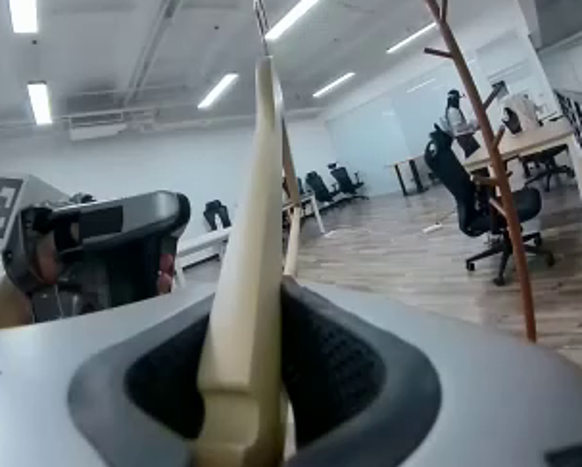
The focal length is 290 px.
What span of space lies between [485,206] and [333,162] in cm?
454.2

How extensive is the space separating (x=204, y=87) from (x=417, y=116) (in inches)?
170.99

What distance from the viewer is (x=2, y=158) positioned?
3437 mm

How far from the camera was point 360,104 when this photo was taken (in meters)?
5.566

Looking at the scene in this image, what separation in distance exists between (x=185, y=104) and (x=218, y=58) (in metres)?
1.042

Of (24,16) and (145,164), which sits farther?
(145,164)

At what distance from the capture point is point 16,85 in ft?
8.411

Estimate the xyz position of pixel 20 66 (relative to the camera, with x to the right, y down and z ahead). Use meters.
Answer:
(-3.321, -1.731, 2.251)

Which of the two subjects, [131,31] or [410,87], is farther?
[410,87]

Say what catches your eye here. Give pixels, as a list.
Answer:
- hanger (264, 156)

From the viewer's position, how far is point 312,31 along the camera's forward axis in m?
4.155

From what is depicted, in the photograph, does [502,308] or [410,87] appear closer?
[502,308]

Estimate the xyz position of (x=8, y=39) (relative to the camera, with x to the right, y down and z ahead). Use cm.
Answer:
(-300.6, -174.9, 175.8)

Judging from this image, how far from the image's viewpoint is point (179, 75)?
4.430 m

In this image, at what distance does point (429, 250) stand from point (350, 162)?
366.6 centimetres

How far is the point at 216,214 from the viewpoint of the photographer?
5637mm

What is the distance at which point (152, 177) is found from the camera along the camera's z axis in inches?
197.26

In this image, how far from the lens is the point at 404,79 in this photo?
5005 mm
